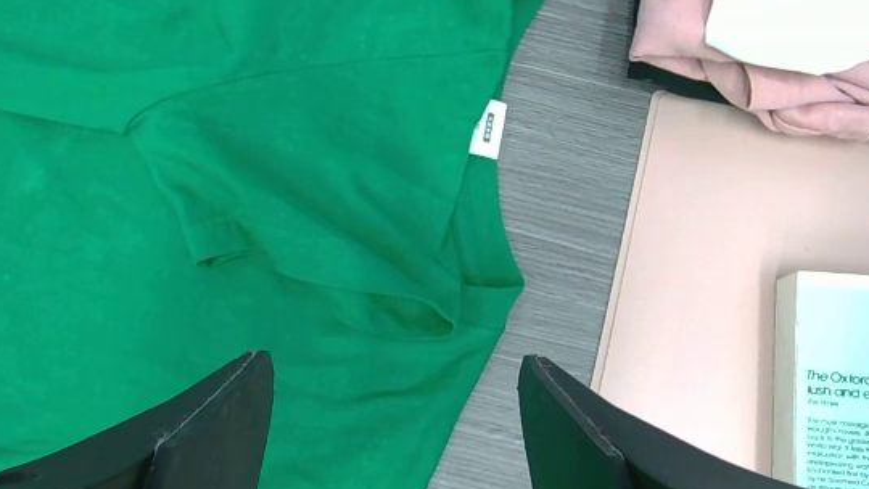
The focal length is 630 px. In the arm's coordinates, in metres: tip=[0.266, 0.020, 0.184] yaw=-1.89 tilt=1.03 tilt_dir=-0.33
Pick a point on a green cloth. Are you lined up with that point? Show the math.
Green cloth: pixel (179, 127)
Where the gripper would land if lowered vertically: (393, 381)
Error right in the image ~ -0.109 m
Error up in the image ~ 0.126 m
Image right, in the arm's axes = (cos(yaw), sin(yaw)) = (cos(-1.89), sin(-1.89)) = (-0.314, -0.949)
Image up, in the arm's axes = (-sin(yaw), cos(yaw)) = (0.949, -0.314)
Move = error right * image right + error up * image up = -0.109 * (-0.314, -0.949) + 0.126 * (0.949, -0.314) = (0.154, 0.064) m
Target = tip + move = (0.266, 0.020) + (0.154, 0.064) = (0.420, 0.084) m
Length of the move = sqrt(0.154**2 + 0.064**2) = 0.167 m
Lined up (within 0.02 m)? 0.167 >= 0.02, so no
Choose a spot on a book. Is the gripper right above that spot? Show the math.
Book: pixel (844, 441)
Where the gripper would land if lowered vertically: (393, 381)
Error right in the image ~ 0.205 m
Error up in the image ~ -0.027 m
Image right, in the arm's axes = (cos(yaw), sin(yaw)) = (cos(-1.89), sin(-1.89)) = (-0.314, -0.949)
Image up, in the arm's axes = (-sin(yaw), cos(yaw)) = (0.949, -0.314)
Move = error right * image right + error up * image up = 0.205 * (-0.314, -0.949) + (-0.027) * (0.949, -0.314) = (-0.090, -0.186) m
Target = tip + move = (0.266, 0.020) + (-0.090, -0.186) = (0.176, -0.166) m
Length of the move = sqrt((-0.090)**2 + (-0.186)**2) = 0.207 m
Lined up (within 0.02 m)? 0.207 >= 0.02, so no
